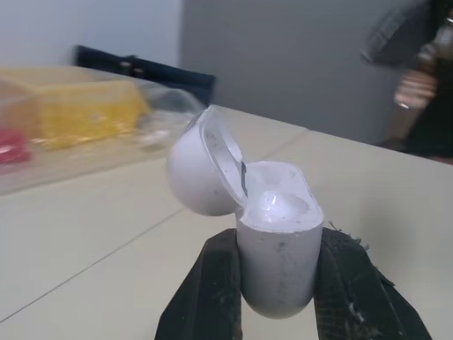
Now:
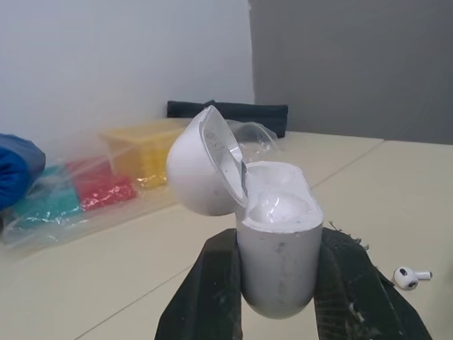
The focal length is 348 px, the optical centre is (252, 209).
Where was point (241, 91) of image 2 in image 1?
[163, 49]
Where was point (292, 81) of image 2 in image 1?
[220, 50]
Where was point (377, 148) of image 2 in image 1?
[301, 136]
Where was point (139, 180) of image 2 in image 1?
[37, 141]
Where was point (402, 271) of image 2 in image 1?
hidden
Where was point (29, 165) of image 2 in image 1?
out of view
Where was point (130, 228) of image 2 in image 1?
[23, 202]
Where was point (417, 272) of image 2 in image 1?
hidden
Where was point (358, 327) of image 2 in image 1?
on the gripper
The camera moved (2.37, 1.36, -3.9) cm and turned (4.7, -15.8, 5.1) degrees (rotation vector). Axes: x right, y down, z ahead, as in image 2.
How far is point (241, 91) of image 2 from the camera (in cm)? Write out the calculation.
In image 1: (163, 49)
Lens distortion: small
With the camera's turn undone = (163, 49) rotated by (-4.7, 15.8, -5.1) degrees = (250, 91)
Parallax in x = 250 − 241 = 9 px, too small to triangulate
Estimated depth ≈ 91.3 cm
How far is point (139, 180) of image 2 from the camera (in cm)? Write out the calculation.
In image 1: (37, 141)
Lens distortion: too large to triangulate
Estimated depth ≈ 49.6 cm
